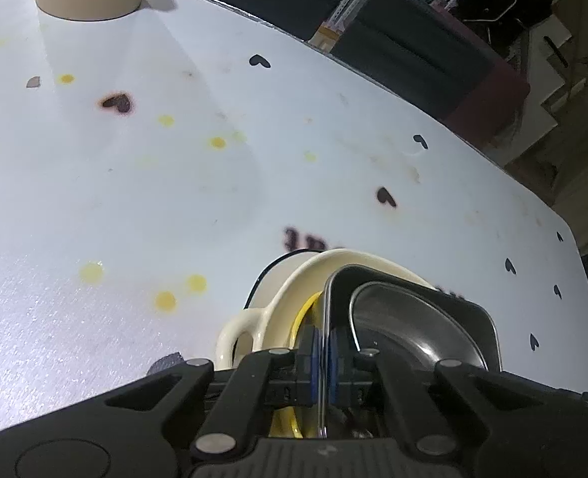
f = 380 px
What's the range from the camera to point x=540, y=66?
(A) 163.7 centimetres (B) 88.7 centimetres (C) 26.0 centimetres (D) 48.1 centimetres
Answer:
A
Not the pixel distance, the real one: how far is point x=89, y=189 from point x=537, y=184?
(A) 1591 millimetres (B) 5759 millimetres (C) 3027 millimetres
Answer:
C
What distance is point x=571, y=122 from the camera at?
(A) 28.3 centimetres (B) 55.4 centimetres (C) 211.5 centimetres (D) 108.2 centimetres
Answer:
C
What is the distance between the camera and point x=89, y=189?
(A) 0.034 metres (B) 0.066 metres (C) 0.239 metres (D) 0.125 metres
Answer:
C
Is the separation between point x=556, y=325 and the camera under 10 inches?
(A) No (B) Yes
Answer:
A
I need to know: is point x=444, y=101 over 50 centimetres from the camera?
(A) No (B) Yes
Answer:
B
